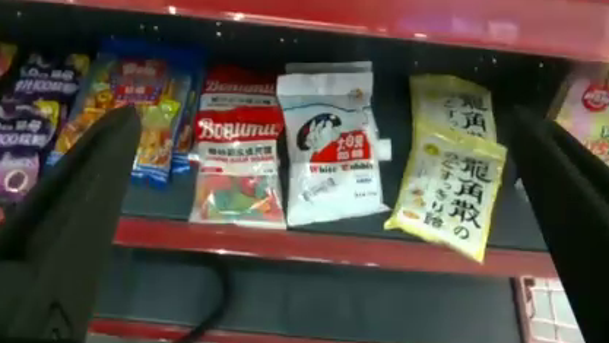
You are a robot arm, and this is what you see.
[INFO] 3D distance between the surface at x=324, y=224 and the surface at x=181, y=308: 0.458 m
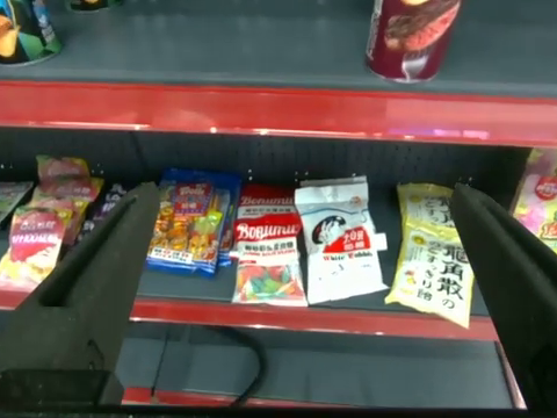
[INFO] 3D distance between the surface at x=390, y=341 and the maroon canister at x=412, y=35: 0.874 m
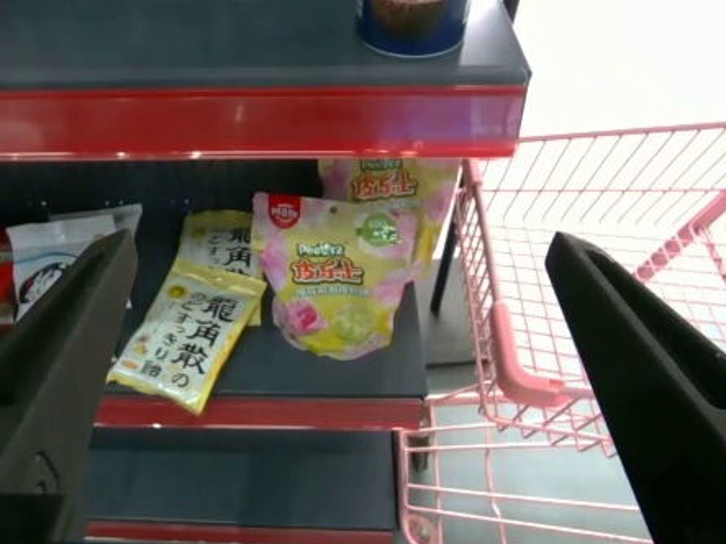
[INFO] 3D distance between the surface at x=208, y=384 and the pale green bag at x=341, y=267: 0.205 m
